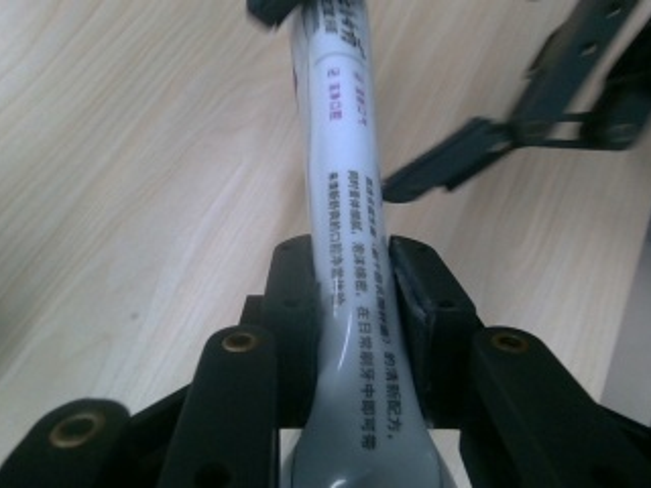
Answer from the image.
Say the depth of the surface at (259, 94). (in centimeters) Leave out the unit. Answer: 25.9
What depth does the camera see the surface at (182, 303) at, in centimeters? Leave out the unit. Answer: 21.8
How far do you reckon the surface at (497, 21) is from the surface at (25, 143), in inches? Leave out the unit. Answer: 12.1
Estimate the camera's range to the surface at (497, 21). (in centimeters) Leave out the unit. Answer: 30.8
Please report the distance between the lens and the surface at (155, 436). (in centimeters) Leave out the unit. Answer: 6.3
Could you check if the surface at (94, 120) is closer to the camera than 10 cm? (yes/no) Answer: no
